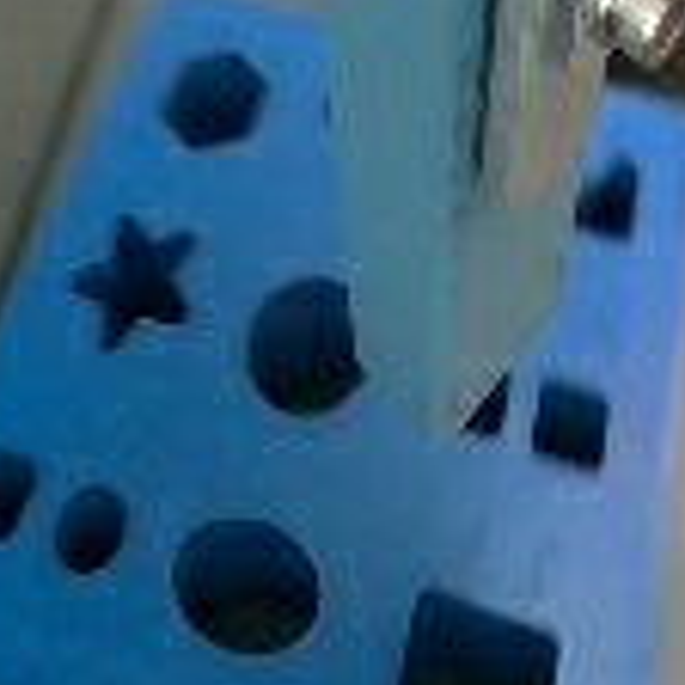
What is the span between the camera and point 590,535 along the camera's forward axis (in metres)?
0.291

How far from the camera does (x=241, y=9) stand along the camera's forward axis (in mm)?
401

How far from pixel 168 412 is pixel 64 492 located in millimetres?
37

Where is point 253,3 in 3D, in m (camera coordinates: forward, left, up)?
(0.401, 0.037, 0.108)

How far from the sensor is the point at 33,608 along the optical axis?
0.956ft

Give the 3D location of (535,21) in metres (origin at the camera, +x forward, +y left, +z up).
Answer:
(0.126, -0.026, 0.032)

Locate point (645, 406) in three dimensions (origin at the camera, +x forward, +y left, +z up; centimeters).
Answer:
(30.9, -9.9, -1.6)

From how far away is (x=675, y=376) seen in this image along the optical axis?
0.313m

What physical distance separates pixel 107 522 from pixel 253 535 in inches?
1.98

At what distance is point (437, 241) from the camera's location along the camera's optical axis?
16.0 cm

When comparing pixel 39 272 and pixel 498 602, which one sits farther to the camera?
pixel 39 272

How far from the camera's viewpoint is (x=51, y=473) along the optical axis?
310mm

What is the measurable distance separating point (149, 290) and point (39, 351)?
0.050 metres

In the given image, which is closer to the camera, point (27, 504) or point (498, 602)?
point (498, 602)

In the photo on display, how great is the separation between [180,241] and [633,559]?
0.177 meters

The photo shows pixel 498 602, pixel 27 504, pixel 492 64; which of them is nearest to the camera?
pixel 492 64

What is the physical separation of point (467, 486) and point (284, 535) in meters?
0.058

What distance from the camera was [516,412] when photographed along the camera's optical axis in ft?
1.019

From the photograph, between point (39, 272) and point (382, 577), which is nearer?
point (382, 577)

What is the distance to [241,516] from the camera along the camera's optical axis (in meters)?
0.301

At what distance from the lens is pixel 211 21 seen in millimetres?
399

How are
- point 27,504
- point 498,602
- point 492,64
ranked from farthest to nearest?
point 27,504, point 498,602, point 492,64

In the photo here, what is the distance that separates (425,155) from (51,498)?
19.7 centimetres
